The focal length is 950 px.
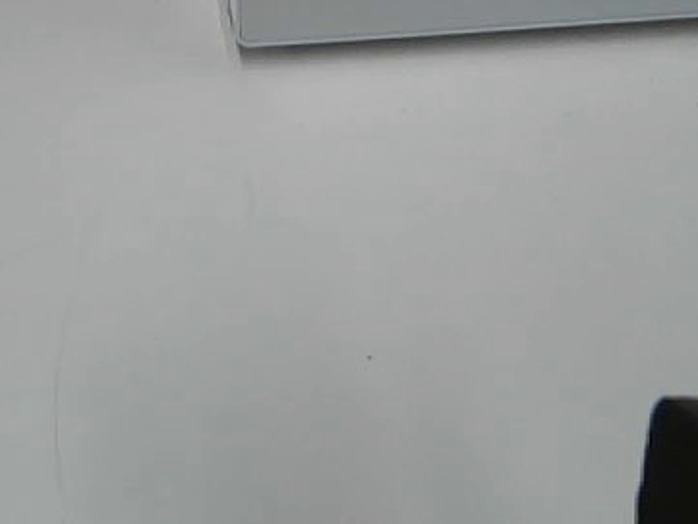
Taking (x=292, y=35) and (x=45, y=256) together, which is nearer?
(x=45, y=256)

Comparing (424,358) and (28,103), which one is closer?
(424,358)

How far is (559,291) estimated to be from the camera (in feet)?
1.50

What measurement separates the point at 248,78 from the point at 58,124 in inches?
4.22

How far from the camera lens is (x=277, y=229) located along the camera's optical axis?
469 millimetres

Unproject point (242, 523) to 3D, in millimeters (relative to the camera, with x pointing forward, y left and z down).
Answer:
(375, 42, 104)

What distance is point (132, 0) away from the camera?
1.860ft

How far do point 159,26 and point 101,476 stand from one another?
284 mm

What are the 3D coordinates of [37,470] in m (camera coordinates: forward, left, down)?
(0.382, 0.127, 0.086)

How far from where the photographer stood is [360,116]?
1.705ft

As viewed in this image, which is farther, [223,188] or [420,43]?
[420,43]

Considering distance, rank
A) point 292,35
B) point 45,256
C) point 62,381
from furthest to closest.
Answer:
point 292,35
point 45,256
point 62,381

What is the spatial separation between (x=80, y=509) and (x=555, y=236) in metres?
0.26

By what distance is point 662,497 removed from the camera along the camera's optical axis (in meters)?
0.12

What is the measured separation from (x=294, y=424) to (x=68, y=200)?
16.8 cm

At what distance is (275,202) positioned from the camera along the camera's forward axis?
479mm

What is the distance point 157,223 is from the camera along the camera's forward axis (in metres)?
0.47

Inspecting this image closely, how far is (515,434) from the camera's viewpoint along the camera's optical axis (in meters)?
0.41

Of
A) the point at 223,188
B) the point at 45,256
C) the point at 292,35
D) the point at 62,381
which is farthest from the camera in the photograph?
the point at 292,35

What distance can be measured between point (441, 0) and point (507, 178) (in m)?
0.11

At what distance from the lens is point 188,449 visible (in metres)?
0.39

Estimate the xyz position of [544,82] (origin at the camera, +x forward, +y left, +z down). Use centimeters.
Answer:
(54.4, -10.8, -10.0)

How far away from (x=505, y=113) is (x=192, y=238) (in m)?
0.19
